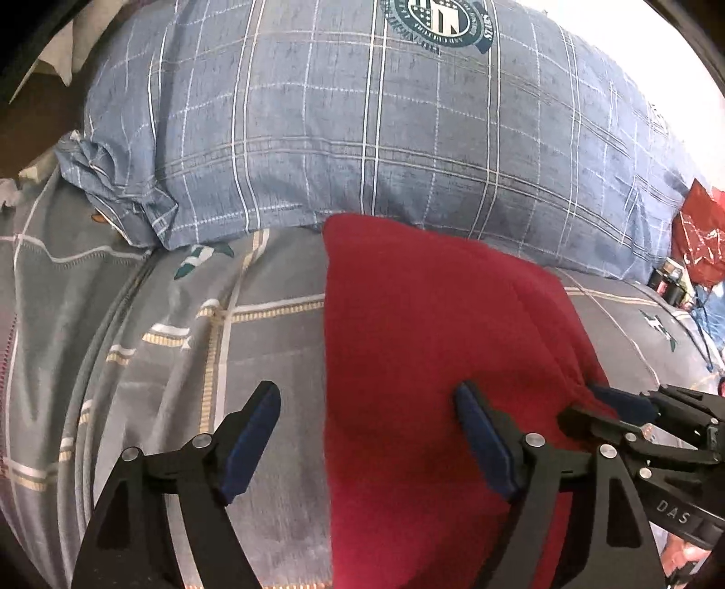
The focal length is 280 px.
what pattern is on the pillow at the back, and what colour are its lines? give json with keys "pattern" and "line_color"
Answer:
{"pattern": "checked", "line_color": "white"}
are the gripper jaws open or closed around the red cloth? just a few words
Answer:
open, not clamped shut
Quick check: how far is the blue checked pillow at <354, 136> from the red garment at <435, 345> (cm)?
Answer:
approx 25.2 centimetres
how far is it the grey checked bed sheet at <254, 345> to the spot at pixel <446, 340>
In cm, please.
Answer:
Just about 12.9 centimetres.
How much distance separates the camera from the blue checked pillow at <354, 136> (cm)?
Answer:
The camera is 26.7 centimetres from the blue checked pillow at <354, 136>.
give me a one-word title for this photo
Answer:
bedding
